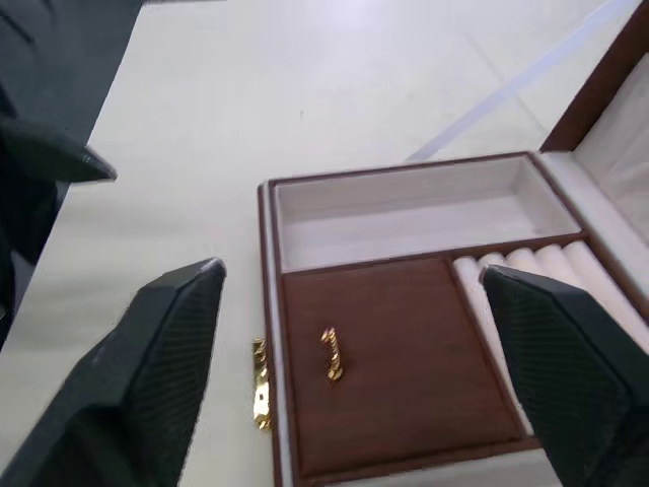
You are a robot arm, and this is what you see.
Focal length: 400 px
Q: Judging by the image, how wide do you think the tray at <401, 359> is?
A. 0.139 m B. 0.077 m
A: B. 0.077 m
